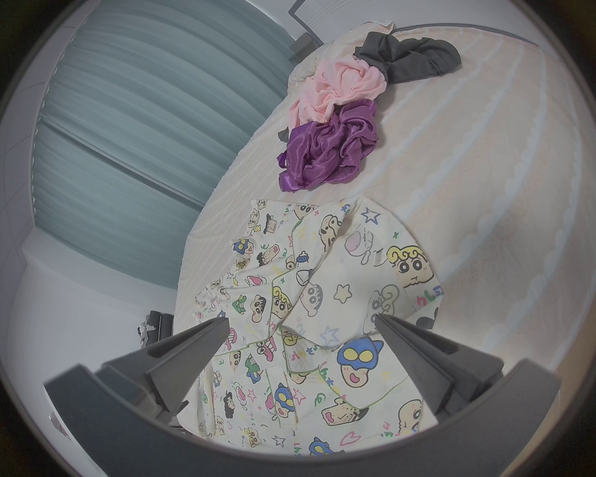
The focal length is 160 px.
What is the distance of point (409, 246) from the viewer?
0.133 metres

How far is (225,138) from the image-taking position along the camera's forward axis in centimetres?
116.0

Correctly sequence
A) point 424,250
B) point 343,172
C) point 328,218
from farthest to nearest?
point 343,172 → point 328,218 → point 424,250

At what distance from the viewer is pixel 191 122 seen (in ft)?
3.194

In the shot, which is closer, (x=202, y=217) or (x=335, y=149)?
(x=335, y=149)

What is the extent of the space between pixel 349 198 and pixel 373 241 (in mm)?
60

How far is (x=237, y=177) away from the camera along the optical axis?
74.4 cm

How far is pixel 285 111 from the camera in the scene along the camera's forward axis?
25.51 inches

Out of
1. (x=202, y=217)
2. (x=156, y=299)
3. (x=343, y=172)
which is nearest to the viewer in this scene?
(x=343, y=172)

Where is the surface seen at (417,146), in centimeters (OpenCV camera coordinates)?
(16.8, -12.8, 17.1)

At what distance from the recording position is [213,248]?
585 millimetres

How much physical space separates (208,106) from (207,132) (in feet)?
0.685

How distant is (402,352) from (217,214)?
83.3cm

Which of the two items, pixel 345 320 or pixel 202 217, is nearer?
pixel 345 320

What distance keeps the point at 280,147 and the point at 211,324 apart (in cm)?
55.0

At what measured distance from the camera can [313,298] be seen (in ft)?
0.678

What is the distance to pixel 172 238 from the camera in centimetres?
154.6

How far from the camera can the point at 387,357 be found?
0.333 feet

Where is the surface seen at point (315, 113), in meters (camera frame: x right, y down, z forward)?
(0.034, -0.235, 0.254)

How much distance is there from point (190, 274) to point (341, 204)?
88.8cm

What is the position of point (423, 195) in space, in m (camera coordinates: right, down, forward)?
(0.145, -0.050, 0.150)

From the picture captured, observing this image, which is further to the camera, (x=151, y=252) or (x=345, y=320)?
(x=151, y=252)

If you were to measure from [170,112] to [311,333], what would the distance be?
1.656 meters
